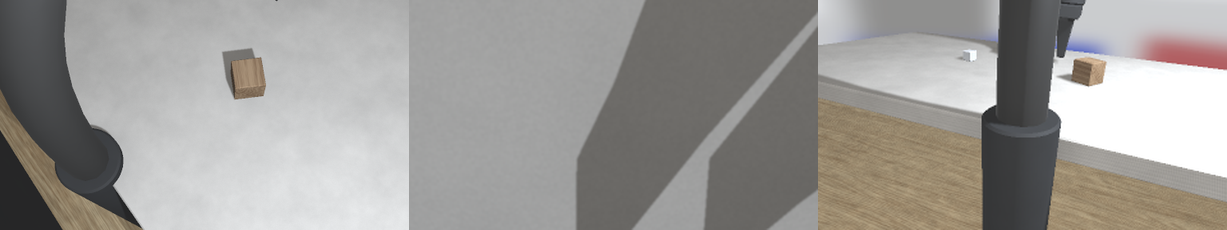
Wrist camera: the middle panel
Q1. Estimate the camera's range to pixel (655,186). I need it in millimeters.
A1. 91 millimeters, roughly.

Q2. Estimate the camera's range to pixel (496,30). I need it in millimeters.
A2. 82 millimeters, roughly.

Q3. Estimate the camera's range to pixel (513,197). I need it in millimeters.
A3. 90 millimeters, roughly.

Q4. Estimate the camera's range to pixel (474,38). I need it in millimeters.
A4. 82 millimeters, roughly.

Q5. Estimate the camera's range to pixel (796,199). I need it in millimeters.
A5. 93 millimeters, roughly.

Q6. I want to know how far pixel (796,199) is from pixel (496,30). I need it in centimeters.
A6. Close to 5.2 centimeters.

